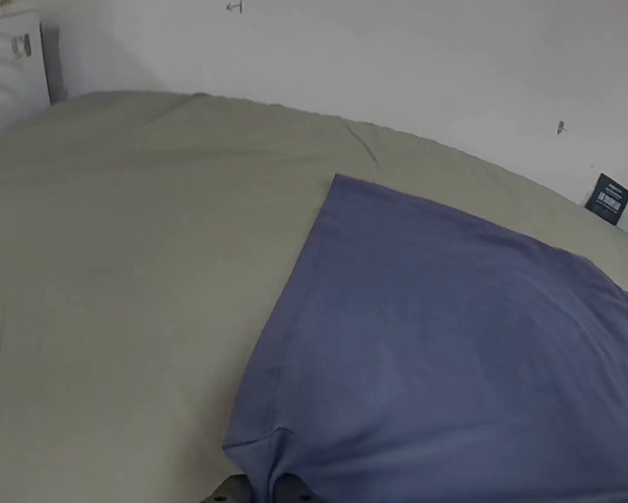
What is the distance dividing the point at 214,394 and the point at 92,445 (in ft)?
0.30

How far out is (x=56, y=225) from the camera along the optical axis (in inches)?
12.94

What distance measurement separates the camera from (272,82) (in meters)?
0.95

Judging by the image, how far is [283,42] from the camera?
34.90 inches

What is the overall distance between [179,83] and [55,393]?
103.0 centimetres

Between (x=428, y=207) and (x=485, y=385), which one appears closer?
(x=485, y=385)

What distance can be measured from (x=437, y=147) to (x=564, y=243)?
1.288ft

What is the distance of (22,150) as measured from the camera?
497 millimetres

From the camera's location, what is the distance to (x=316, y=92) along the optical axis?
3.128ft

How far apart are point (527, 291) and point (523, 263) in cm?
6.1

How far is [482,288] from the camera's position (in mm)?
356

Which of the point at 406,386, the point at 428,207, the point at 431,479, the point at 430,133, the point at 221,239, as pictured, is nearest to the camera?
the point at 431,479

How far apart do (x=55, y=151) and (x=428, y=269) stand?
62.1 centimetres

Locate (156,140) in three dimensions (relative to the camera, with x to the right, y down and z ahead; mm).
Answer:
(-263, -204, 551)

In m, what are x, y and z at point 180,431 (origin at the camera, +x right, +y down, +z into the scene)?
(-0.085, 0.114, 0.189)

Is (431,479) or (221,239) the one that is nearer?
(431,479)

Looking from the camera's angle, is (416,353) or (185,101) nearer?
(416,353)

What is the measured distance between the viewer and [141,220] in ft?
1.17

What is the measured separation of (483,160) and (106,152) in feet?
3.09

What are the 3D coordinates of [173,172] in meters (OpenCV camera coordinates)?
(-0.190, -0.117, 0.456)

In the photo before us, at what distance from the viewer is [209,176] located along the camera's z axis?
45.8cm

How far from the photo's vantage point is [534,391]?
260 mm

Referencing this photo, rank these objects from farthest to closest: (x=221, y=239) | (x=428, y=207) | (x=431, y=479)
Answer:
(x=428, y=207), (x=221, y=239), (x=431, y=479)
